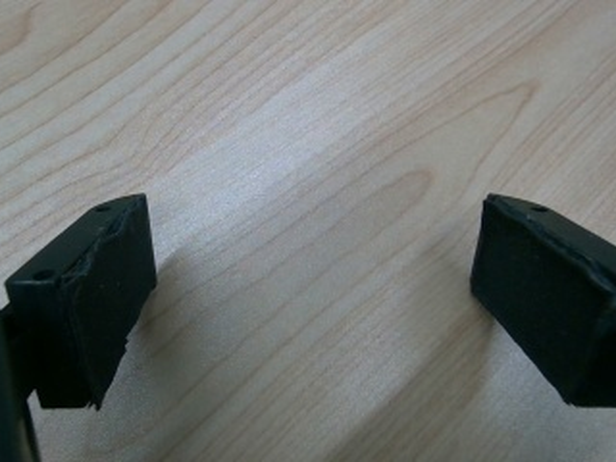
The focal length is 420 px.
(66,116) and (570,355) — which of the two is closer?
(570,355)

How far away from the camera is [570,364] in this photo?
0.071m

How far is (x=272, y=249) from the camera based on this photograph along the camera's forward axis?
0.343 ft

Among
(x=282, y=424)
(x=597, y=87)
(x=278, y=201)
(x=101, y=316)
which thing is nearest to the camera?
(x=101, y=316)

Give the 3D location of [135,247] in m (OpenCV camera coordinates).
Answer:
(-0.035, 0.003, 0.082)

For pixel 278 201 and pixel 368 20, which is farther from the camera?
pixel 368 20

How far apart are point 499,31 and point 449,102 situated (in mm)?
37

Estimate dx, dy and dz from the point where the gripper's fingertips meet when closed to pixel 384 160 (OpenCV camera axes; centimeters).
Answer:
(1.7, -2.1, 0.5)

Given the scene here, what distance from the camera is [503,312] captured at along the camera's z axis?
8.6cm

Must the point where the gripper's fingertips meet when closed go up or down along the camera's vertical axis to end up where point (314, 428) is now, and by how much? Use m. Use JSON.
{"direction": "down", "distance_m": 0.040}

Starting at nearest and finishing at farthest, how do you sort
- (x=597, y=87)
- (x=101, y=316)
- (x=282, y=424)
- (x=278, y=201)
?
(x=101, y=316) → (x=282, y=424) → (x=278, y=201) → (x=597, y=87)

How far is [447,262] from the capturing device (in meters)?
0.106

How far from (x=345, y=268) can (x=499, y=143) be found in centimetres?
6.0

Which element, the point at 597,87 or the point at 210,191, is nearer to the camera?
the point at 210,191

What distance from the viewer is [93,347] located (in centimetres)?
6.5

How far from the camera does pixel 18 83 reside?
0.122 metres

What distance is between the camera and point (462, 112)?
0.412 feet

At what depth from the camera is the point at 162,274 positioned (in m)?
0.100

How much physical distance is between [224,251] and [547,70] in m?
0.115

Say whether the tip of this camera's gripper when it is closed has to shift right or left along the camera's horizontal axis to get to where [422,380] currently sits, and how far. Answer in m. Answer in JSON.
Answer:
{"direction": "right", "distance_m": 0.022}

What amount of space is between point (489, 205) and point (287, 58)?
3.10 inches

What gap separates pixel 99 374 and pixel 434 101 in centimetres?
11.3

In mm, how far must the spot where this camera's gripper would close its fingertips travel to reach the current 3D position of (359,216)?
11

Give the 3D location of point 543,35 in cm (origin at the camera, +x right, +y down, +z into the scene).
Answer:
(7.7, -6.4, 14.1)

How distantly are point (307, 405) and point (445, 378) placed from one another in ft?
0.103

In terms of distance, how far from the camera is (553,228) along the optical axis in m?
0.077

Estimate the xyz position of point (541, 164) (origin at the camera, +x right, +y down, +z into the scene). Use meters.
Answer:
(0.065, -0.018, 0.119)
